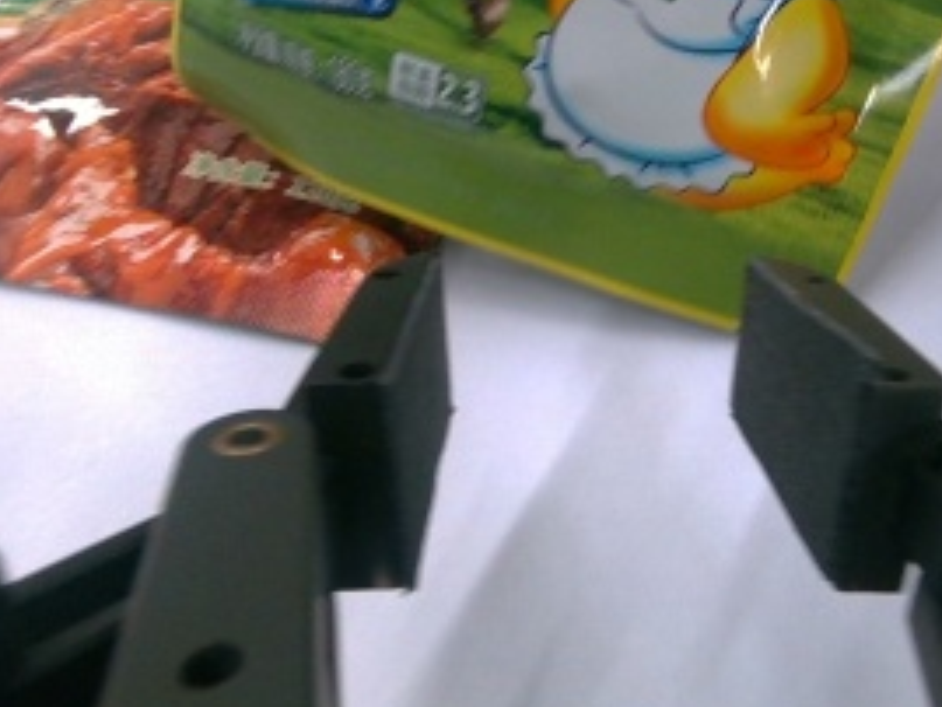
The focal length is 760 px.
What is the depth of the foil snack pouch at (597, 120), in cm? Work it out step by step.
True size ~ 14.0 cm
Endpoints: (239, 120), (915, 120)
Apparent size = 915 - 239 = 676 px
Depth = focal length * true size / apparent size = 760 * 14.0 / 676 = 15.7 cm
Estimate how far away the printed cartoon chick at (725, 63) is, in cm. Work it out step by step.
True size ~ 5.9 cm
Endpoints: (530, 63), (845, 63)
Apparent size = 845 - 530 = 315 px
Depth = focal length * true size / apparent size = 760 * 5.9 / 315 = 14.2 cm
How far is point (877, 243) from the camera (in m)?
0.176
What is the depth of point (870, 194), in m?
0.147
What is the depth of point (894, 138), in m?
0.143
